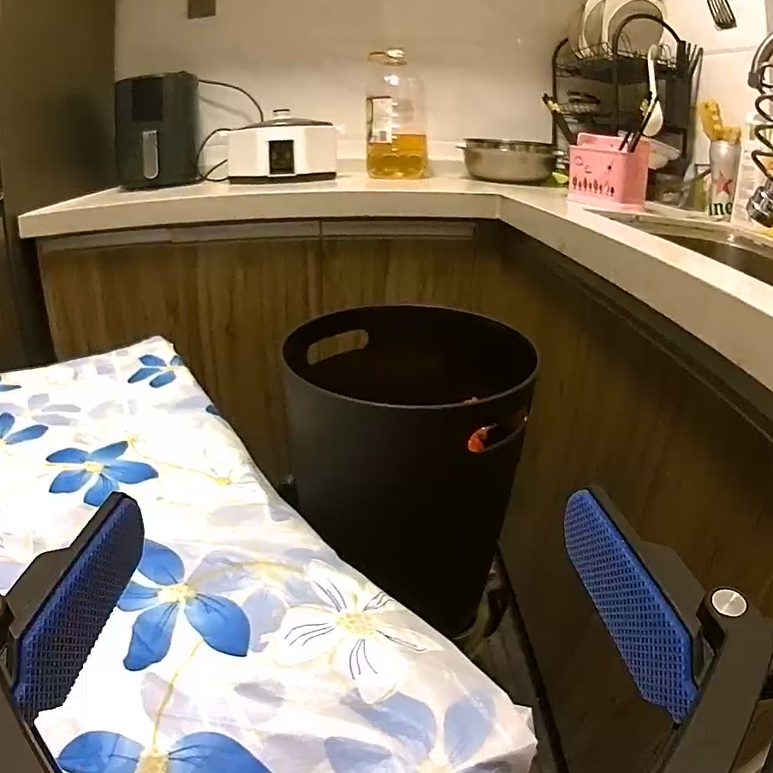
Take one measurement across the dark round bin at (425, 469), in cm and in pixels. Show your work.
True span: about 19.3 cm
Edge pixels: (289, 432), (511, 487)
Span in pixels = sqrt((511 - 289)^2 + (487 - 432)^2) = 229 px
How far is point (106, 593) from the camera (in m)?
0.091
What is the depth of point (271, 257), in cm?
98.3
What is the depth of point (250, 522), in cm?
35.0
